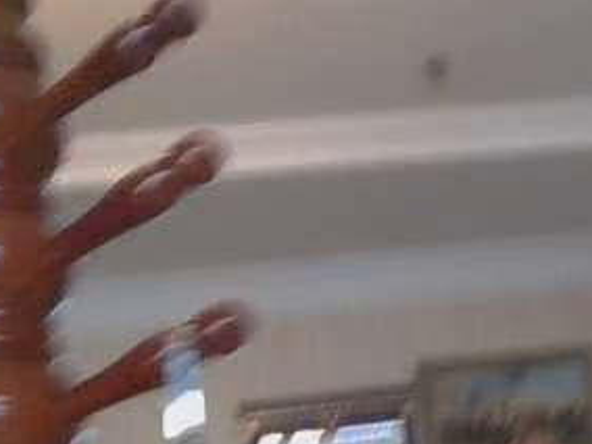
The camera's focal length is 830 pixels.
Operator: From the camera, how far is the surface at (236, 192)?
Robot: about 2.98 m
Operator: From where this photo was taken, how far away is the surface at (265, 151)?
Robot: about 2.82 m
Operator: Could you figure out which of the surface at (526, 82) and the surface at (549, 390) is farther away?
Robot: the surface at (549, 390)
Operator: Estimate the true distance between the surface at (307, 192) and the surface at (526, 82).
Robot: about 0.87 m
